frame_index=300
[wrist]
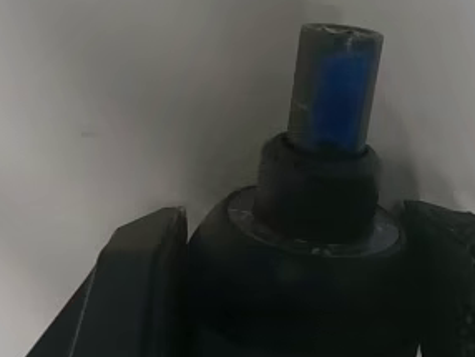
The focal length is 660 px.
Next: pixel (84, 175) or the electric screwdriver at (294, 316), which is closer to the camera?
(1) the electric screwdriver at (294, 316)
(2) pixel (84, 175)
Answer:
(1) the electric screwdriver at (294, 316)
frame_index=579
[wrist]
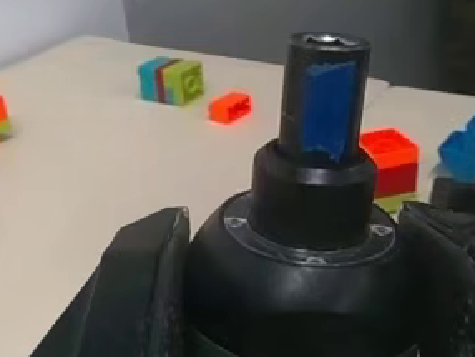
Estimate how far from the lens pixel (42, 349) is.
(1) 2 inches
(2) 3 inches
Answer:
(2) 3 inches
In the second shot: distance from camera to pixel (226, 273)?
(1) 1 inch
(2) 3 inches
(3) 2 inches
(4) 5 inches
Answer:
(2) 3 inches
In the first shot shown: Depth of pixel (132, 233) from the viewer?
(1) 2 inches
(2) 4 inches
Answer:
(2) 4 inches
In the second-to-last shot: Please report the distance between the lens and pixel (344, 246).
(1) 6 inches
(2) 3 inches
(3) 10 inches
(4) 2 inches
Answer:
(2) 3 inches
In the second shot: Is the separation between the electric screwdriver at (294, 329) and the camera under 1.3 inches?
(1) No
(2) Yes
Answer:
(1) No
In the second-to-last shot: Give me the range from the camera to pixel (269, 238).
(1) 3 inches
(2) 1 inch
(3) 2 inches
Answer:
(1) 3 inches
